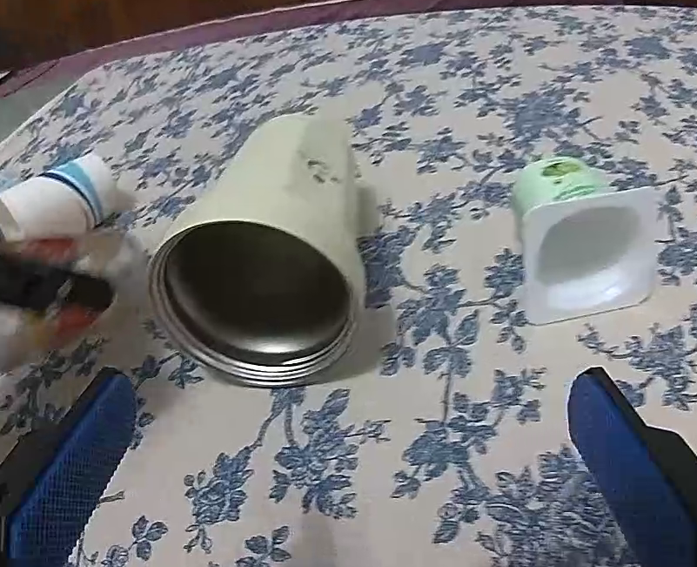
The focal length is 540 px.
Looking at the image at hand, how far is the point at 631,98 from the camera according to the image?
1.198 feet

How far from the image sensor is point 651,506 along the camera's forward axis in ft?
0.252

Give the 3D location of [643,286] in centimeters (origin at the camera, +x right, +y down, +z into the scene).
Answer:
(14.0, 0.4, 22.8)

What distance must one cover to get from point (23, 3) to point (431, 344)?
6.442ft

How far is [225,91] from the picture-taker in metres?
0.534

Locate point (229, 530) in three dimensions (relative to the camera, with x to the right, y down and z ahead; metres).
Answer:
(-0.047, 0.100, 0.196)

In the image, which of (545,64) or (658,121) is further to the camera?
(545,64)

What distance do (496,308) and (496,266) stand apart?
31mm

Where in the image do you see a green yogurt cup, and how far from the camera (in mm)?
(580, 239), 216 mm

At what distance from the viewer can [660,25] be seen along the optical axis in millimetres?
468

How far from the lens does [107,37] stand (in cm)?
143.0

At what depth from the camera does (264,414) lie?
0.774 feet

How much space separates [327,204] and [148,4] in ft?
4.844

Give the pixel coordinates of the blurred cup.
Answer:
(24, 326)

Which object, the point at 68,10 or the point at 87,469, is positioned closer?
the point at 87,469

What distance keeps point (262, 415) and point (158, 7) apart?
4.860 ft

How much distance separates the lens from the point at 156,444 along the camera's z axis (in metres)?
0.233

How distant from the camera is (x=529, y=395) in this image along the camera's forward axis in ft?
0.700

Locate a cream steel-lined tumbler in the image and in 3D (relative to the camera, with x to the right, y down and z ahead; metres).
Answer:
(267, 257), at (-0.038, -0.012, 0.247)

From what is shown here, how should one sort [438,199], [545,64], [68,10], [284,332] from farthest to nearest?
[68,10] > [545,64] > [438,199] > [284,332]
